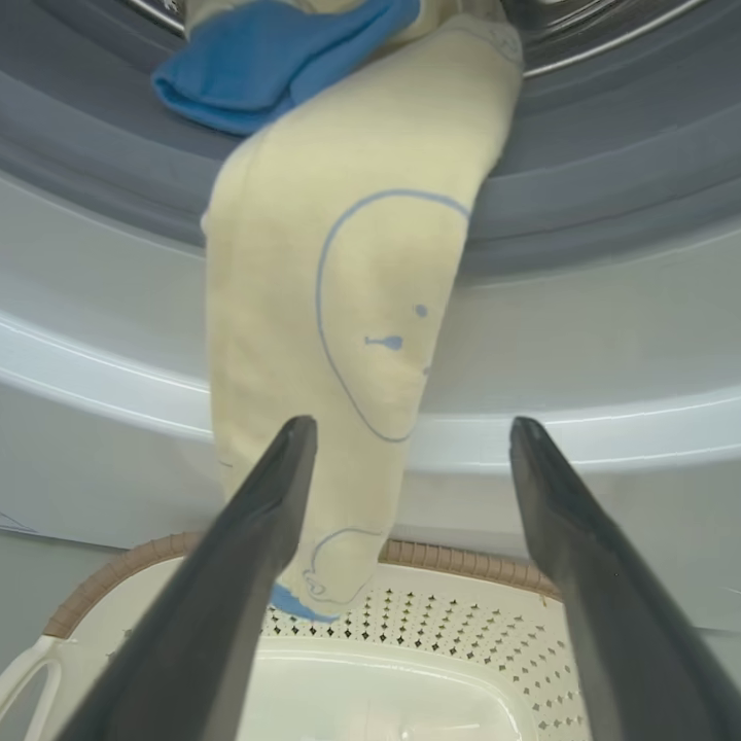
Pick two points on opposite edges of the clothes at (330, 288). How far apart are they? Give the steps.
True size ≈ 6.2 cm
Edge pixels: (206, 252), (442, 321)
Size in pixels = √((442 - 206)² + (321 - 252)²) = 246 px
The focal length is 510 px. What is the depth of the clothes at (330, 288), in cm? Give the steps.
Distance from the camera = focal length · true size / size in pixels = 510 · 6.2 / 246 = 12.9 cm
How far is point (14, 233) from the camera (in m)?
0.140
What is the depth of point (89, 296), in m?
0.159
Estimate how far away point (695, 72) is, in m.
0.119
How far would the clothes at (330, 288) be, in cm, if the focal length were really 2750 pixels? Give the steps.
Distance from the camera = focal length · true size / size in pixels = 2750 · 6.2 / 246 = 69.3 cm
